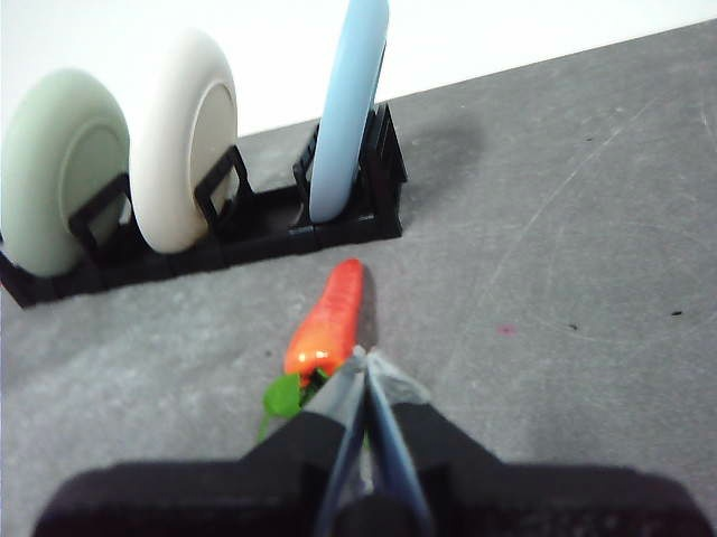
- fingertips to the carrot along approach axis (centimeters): 13.5
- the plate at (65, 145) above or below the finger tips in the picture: above
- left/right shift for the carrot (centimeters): left by 2.5
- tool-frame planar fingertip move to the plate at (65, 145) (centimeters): left by 25.4, then up by 1.3
